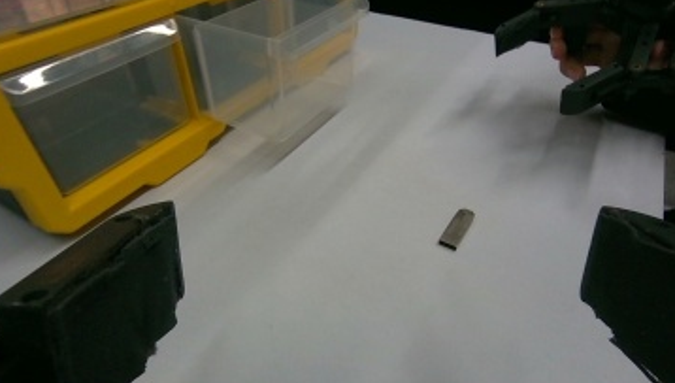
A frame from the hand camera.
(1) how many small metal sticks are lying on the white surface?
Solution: There is one small metal stick on the white surface.
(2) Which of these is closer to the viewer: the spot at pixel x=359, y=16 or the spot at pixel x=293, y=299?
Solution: spot at pixel x=293, y=299
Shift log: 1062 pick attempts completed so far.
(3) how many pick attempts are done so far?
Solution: 1062 pick attempts have been completed so far.
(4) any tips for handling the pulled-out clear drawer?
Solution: Grip it gently by the rim and keep it level so the thin plastic doesn't crack or tip.
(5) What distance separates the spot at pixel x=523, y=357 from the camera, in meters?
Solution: 0.205
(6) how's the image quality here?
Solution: Soft and a bit grainy
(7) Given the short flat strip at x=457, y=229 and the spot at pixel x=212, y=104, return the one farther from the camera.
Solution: spot at pixel x=212, y=104
